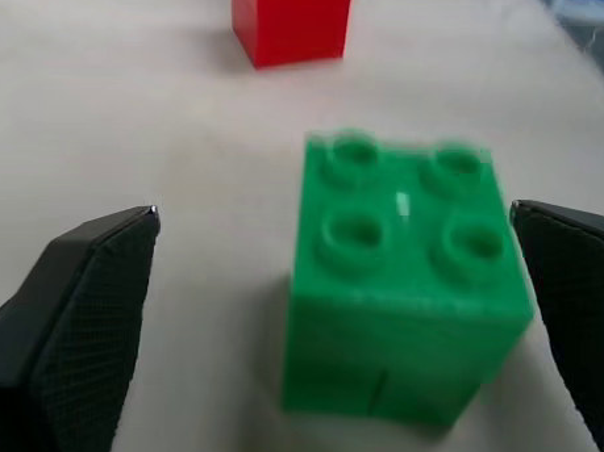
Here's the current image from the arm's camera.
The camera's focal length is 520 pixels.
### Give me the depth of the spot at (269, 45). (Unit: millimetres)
164 millimeters.

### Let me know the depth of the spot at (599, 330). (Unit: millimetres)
75 millimeters.

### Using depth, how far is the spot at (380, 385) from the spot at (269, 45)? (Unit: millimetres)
117 millimeters.

